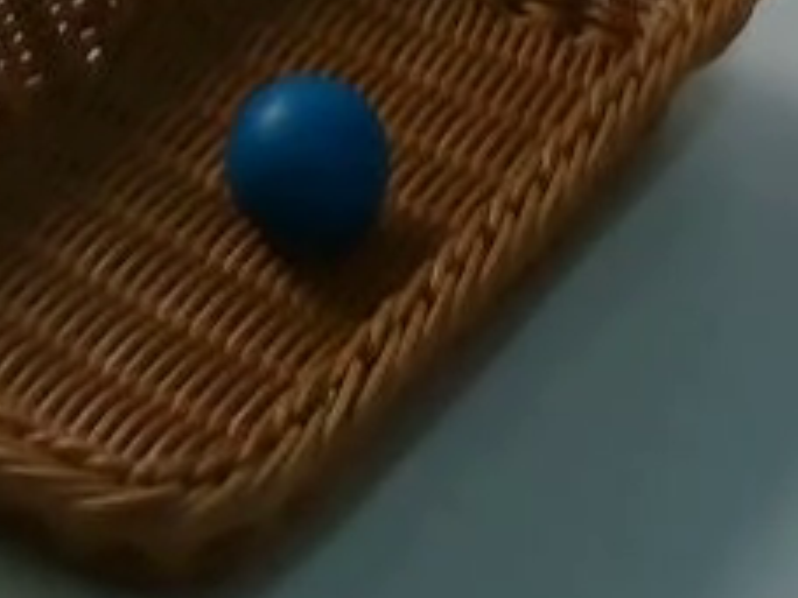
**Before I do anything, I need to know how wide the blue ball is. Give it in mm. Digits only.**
45

